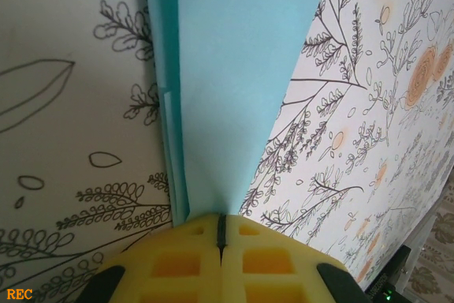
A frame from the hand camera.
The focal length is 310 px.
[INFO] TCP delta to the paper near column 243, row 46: 0.5cm to the right / 5.6cm up / 0.1cm back
